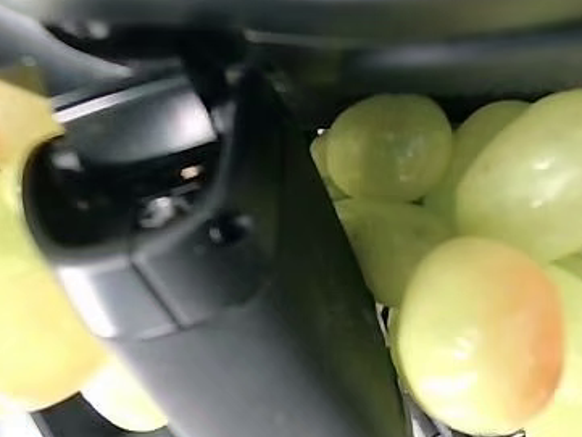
In this photo, does the spot at pixel (236, 244) lie less than 1 inch from the point the shot was taken from? Yes or no?
No.
From the camera's point of view, which is nearer: the spot at pixel (392, 137) or the spot at pixel (197, 366)?
The spot at pixel (197, 366).
What's the range from the camera to the spot at pixel (397, 216), in inches?
3.7 inches.
Estimate how far from the lens the spot at pixel (291, 83) is. I need it in inches.
3.1 inches.
